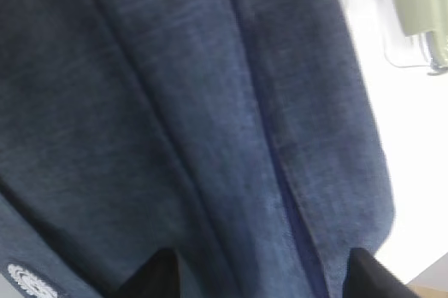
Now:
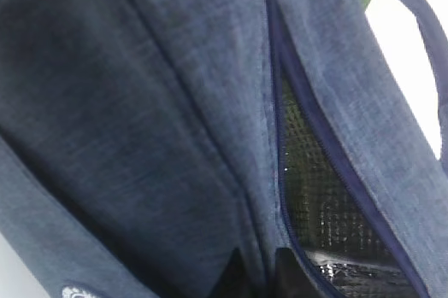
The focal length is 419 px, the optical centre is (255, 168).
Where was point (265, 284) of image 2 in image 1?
on the gripper
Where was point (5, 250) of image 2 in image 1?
out of view
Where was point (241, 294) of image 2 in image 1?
on the gripper
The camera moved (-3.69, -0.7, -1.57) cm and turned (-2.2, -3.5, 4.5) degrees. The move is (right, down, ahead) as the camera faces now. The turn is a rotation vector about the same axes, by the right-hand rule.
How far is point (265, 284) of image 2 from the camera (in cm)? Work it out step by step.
Match in image 1: it moves with the camera, so can't triangulate
Depth ≈ 9.7 cm
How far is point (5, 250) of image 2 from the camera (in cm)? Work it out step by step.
Match in image 1: out of view, so can't triangulate
Depth ≈ 22.1 cm
